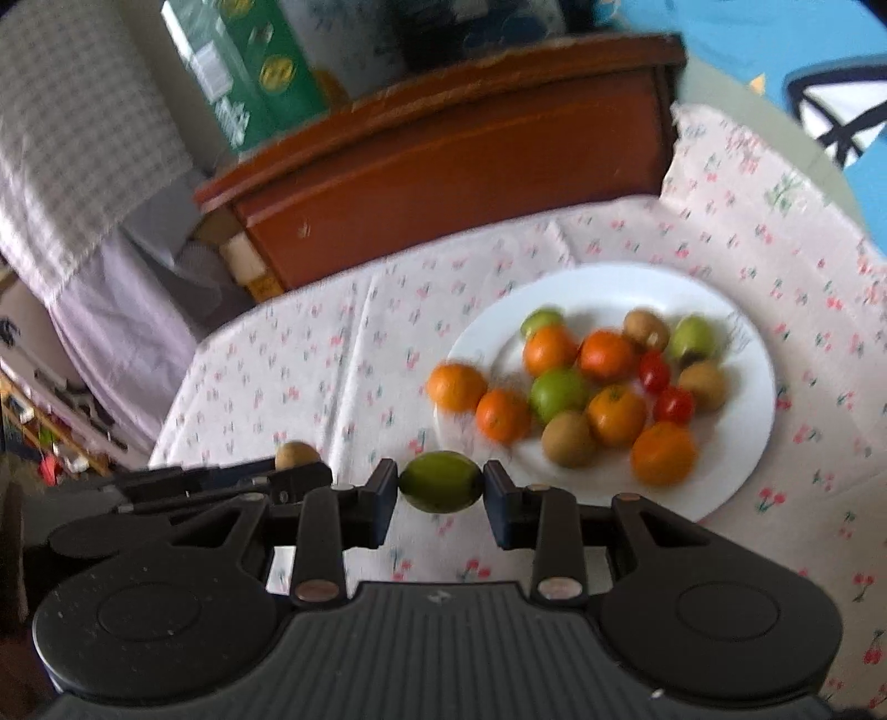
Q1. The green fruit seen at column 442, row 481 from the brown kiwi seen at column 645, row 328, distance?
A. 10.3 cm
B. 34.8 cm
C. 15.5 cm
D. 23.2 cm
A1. C

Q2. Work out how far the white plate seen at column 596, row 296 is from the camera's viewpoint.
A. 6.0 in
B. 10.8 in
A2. B

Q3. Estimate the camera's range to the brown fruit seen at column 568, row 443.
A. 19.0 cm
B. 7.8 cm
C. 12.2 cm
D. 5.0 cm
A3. A

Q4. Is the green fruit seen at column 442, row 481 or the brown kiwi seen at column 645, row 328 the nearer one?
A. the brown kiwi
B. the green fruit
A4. B

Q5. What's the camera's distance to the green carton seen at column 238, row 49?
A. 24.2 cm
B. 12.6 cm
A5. A

